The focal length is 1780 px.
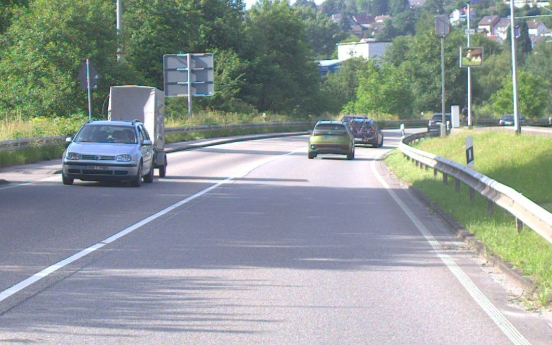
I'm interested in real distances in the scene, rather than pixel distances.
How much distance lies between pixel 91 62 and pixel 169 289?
57.5 metres

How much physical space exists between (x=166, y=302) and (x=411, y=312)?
209cm

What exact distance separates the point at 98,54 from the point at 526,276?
57508 millimetres

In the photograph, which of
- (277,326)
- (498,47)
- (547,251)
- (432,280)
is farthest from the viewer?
(498,47)

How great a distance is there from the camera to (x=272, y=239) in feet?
77.4

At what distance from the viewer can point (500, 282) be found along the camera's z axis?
1779cm

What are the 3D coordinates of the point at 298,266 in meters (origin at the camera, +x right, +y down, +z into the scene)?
(0.25, 1.00, 19.24)

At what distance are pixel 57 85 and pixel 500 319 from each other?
202 feet

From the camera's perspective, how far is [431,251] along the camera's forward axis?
21717mm

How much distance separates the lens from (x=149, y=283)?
16.9 m

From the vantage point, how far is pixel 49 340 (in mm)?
12425

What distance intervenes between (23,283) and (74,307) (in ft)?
7.17

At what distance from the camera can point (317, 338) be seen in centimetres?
1292

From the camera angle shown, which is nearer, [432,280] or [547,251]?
[432,280]

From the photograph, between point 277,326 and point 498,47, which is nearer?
point 277,326

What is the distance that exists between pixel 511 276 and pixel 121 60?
189 feet

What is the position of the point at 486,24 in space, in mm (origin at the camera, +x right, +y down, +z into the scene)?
(7421, -5182, 63069)

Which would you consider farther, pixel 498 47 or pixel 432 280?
pixel 498 47

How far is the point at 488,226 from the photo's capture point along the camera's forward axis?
24249 millimetres

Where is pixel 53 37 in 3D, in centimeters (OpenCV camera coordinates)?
(-925, -555, 7366)

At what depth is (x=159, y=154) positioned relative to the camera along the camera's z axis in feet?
131

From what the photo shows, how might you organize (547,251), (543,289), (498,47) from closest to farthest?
1. (543,289)
2. (547,251)
3. (498,47)

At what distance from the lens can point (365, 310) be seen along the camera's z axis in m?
14.8
